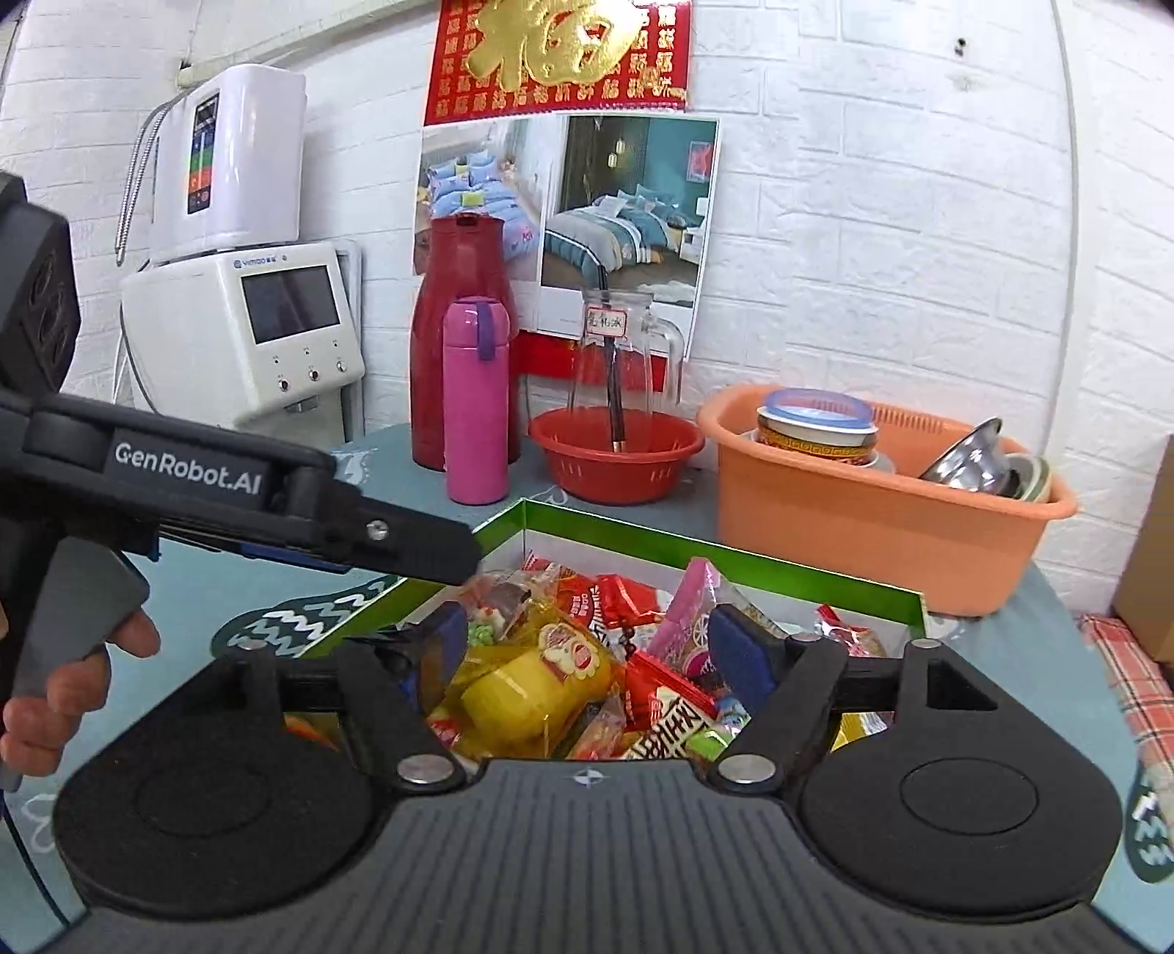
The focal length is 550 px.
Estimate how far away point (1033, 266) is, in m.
0.40
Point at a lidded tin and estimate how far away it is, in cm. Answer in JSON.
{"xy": [818, 433], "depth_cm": 39.5}
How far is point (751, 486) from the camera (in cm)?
37.2
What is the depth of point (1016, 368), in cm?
45.0
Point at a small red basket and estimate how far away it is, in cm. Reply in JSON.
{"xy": [616, 461], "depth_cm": 47.6}
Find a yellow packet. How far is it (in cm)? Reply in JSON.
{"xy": [538, 678], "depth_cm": 20.2}
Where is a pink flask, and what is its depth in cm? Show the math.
Pixel: (477, 399)
Endpoints: (474, 504), (476, 297)
Apparent span = √((476 - 474)² + (504 - 297)²) = 207 px
Physical span ≈ 18.9 cm
Distance from the camera = focal length · physical span / apparent span = 550 · 18.9 / 207 = 50.2 cm
